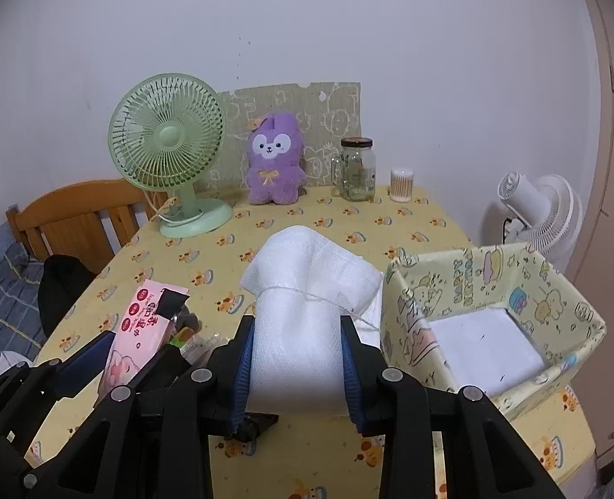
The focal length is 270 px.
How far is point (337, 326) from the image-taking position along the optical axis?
106mm

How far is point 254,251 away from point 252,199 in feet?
0.711

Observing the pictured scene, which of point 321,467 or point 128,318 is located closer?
point 128,318

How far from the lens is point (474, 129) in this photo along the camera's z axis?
0.620 m

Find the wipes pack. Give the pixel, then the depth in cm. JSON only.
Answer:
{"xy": [140, 326], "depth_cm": 12.4}

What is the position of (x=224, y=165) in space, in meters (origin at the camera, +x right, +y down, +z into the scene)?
(-0.221, -0.229, 0.688)

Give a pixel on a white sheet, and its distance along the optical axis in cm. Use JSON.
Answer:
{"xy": [482, 348], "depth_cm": 23.7}

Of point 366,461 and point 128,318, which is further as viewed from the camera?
point 366,461

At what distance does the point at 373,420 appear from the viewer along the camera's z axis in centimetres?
6.2

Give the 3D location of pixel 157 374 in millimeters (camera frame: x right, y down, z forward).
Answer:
(-69, 58, 103)

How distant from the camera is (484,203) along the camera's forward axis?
2.419 feet

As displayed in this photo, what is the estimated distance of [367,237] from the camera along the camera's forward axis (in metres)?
0.472

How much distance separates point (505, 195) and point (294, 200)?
1.855ft

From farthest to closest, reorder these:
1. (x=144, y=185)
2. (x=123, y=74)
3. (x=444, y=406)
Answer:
1. (x=123, y=74)
2. (x=144, y=185)
3. (x=444, y=406)

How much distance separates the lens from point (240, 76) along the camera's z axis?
56.6 centimetres

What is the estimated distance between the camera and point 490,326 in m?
0.259

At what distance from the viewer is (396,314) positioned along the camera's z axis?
0.210 metres

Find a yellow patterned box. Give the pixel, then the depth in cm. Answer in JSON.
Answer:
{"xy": [496, 299], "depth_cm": 26.9}

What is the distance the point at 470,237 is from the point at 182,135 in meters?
0.880

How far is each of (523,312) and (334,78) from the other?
2.055 feet

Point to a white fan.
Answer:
(536,216)
